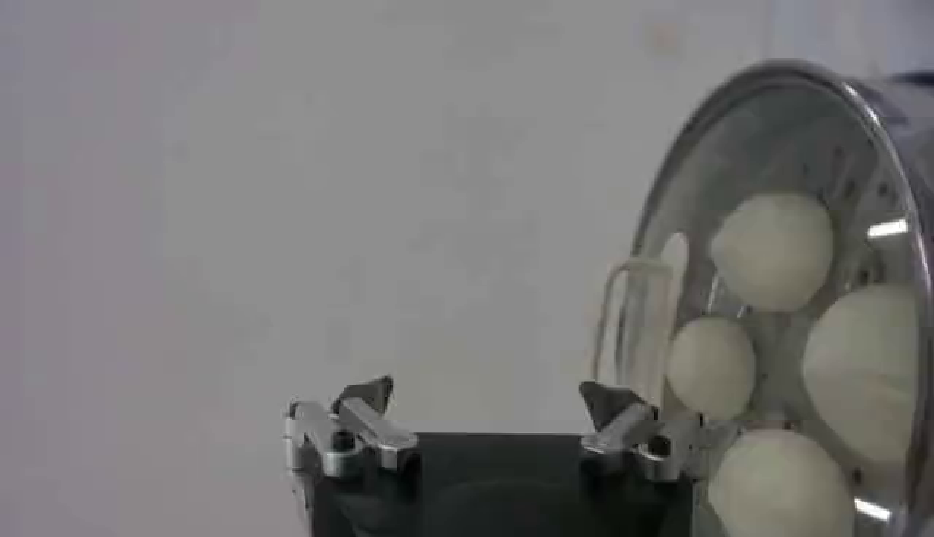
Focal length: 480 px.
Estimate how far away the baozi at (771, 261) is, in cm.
28.5
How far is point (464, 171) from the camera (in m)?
0.610
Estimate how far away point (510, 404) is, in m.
0.591
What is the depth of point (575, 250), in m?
0.604
